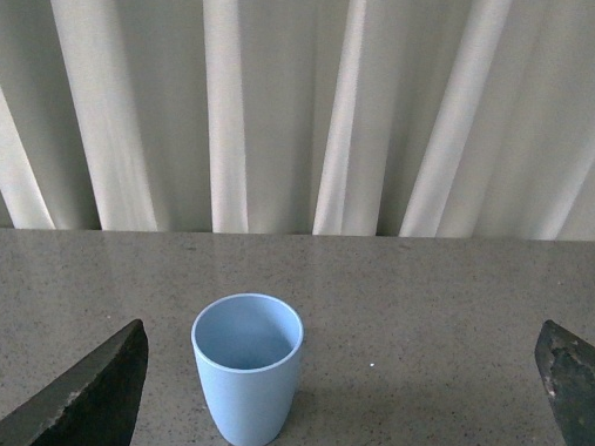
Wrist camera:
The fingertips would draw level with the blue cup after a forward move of 21.2cm.
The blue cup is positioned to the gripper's left.
